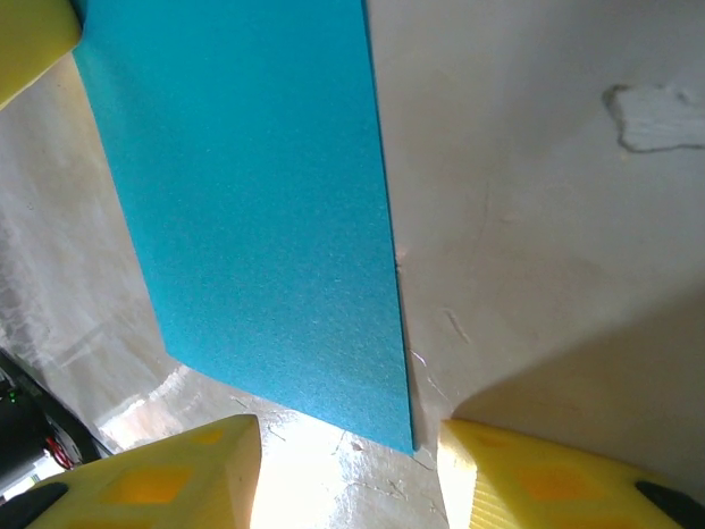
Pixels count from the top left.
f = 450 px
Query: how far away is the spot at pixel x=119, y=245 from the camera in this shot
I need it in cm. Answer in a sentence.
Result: Seen from the camera, the spot at pixel x=119, y=245 lies at a depth of 15.3 centimeters.
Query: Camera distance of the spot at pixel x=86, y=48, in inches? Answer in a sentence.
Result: From the viewpoint of this photo, the spot at pixel x=86, y=48 is 4.5 inches away.
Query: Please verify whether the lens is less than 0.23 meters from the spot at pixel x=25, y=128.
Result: yes
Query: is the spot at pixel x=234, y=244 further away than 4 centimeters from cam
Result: yes
